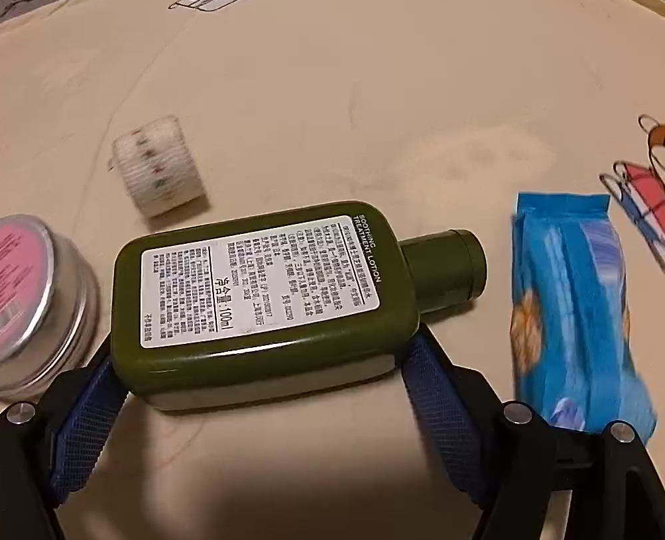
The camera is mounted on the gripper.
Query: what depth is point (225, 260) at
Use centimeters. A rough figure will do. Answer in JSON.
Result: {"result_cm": 10}
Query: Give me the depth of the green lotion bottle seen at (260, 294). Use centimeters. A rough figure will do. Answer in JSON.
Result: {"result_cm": 10}
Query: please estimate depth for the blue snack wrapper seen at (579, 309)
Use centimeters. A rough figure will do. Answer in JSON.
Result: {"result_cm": 10}
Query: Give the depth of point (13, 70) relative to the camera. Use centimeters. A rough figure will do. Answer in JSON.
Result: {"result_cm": 25}
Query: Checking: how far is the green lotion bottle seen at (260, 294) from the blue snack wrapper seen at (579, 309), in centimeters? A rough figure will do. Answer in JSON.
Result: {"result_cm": 9}
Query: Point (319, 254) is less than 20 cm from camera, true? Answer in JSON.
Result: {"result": true}
